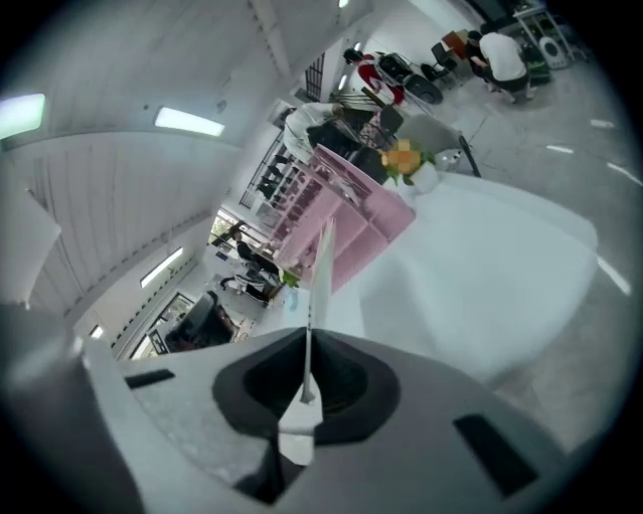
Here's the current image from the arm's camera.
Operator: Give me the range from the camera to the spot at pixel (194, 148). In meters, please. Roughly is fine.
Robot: 1.6 meters.
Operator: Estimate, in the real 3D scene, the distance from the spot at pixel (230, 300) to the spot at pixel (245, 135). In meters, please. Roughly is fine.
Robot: 4.3 meters.
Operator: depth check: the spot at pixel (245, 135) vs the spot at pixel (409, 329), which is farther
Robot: The spot at pixel (245, 135).
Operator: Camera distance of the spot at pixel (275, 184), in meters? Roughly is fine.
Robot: 2.8 meters.
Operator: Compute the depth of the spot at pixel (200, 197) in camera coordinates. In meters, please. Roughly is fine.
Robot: 2.7 meters.
